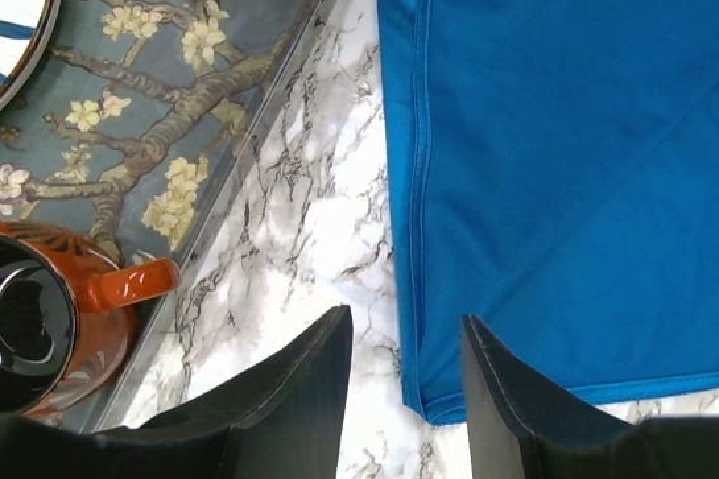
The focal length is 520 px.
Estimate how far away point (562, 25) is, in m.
0.27
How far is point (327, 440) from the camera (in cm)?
11.6
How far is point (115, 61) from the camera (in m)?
0.25
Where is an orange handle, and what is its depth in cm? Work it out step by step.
Pixel: (122, 288)
Edge pixels: (129, 268), (138, 301)
Size in the image = √((138 − 129)² + (301 − 268)²) = 34 px
True size ≈ 1.3 cm
Depth = focal length × true size ÷ size in the image = 520 × 1.3 ÷ 34 = 19.9 cm
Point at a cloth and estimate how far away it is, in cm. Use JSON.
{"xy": [606, 169], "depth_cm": 27.3}
